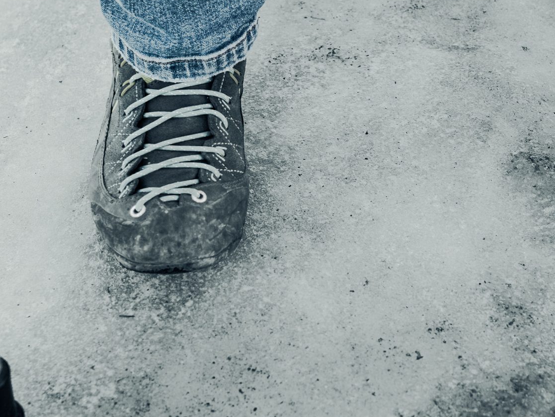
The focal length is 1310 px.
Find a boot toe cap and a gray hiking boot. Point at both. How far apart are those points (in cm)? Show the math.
Boot toe cap: at (175, 229), depth ≈ 88.8 cm
Gray hiking boot: at (171, 169), depth ≈ 91.8 cm
Offset across the image ≈ 4.0 cm
Depth offset = 91.8 − 88.8 = 3.0 cm
Straight-line distance = √(offset across the image² + depth offset²) = √(4.0² + 3.0²) = 5.0 cm
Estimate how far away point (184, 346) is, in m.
0.856
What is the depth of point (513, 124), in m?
1.009
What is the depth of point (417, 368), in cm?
84.7
